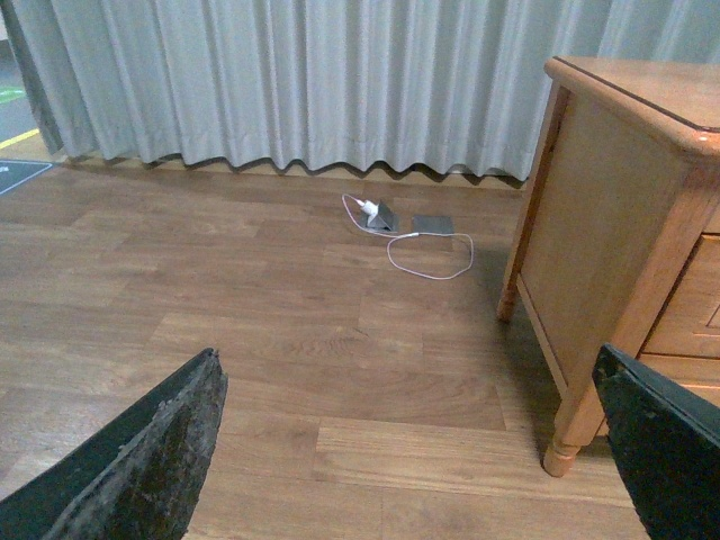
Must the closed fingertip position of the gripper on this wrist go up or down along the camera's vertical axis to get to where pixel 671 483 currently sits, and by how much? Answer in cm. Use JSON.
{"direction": "down", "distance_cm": 1.7}

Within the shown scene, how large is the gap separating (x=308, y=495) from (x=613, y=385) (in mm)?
636

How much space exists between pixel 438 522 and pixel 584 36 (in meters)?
1.480

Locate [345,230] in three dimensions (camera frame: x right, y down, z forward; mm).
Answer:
(-41, -138, 1330)

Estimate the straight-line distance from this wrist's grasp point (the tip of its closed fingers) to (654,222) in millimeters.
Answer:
435

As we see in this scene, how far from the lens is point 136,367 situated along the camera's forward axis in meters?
0.851

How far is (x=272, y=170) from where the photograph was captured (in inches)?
66.97

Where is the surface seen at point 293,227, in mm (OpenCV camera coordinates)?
(-197, -145, 1330)

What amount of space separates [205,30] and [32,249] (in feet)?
2.760

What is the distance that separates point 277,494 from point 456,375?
39.3cm

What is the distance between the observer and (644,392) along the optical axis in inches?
3.22

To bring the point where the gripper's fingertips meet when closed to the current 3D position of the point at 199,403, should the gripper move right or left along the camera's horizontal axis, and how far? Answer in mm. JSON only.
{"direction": "left", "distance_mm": 41}

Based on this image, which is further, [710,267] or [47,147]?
[47,147]

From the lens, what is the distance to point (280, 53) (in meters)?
1.456

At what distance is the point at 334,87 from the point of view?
1522mm

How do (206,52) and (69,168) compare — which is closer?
(206,52)

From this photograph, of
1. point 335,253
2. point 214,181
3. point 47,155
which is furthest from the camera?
point 47,155

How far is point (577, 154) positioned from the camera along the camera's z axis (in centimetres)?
63.3

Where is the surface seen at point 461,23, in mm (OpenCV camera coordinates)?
(319, -794, 1394)

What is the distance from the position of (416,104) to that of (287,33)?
0.483 meters

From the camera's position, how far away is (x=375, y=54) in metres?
1.457

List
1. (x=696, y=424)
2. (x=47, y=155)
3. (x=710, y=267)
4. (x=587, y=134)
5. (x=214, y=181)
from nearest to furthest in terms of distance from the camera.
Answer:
(x=696, y=424) < (x=710, y=267) < (x=587, y=134) < (x=214, y=181) < (x=47, y=155)

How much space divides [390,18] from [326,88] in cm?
29.6

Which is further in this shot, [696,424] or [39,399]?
[39,399]

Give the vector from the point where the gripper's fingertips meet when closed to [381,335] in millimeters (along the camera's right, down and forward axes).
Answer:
(36, 106, 846)

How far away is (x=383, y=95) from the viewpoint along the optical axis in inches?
60.32

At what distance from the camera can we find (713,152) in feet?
1.187
